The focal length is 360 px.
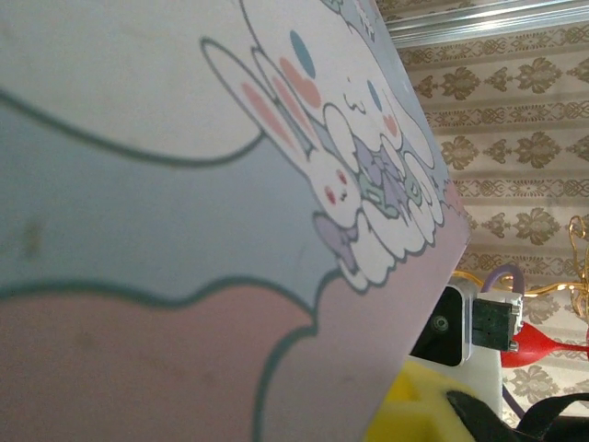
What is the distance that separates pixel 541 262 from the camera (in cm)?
63.8

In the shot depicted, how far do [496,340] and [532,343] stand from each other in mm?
441

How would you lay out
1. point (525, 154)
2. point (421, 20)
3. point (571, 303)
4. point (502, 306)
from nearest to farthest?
point (502, 306) < point (571, 303) < point (525, 154) < point (421, 20)

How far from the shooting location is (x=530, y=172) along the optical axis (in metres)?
0.656

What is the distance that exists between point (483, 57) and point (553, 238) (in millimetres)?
371

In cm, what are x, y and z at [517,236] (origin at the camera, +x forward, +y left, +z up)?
(65.6, -40.6, -2.7)

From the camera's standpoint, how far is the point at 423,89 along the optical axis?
2.426 ft

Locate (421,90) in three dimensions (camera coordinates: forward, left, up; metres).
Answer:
(0.741, -0.258, 0.272)

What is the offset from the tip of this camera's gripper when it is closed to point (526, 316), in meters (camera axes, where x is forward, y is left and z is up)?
(0.539, -0.407, -0.134)

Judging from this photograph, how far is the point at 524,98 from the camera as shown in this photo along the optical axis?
0.670m

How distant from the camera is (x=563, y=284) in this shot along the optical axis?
592mm

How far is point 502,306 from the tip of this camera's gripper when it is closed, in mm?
128

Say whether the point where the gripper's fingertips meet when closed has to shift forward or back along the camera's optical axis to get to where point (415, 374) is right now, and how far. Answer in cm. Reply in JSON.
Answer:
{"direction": "back", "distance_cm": 2.5}

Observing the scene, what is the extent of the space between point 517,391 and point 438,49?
26.63 inches

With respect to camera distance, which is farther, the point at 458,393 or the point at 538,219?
the point at 538,219

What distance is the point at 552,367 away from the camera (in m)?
0.619

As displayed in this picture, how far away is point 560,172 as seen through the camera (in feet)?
2.098

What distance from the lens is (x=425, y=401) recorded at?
0.061 m

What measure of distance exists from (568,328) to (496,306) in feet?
1.912

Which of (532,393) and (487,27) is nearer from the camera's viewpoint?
(532,393)

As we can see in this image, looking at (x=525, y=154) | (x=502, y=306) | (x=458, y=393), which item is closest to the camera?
(x=458, y=393)

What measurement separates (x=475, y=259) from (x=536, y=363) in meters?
0.204

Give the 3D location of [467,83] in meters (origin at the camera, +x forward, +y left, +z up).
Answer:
(0.710, -0.338, 0.276)

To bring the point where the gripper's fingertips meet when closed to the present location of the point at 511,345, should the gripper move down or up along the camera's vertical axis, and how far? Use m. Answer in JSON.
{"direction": "down", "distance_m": 0.026}

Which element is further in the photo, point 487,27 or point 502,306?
point 487,27

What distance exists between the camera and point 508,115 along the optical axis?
0.678m

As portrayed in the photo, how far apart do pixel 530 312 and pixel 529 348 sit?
5.41 inches
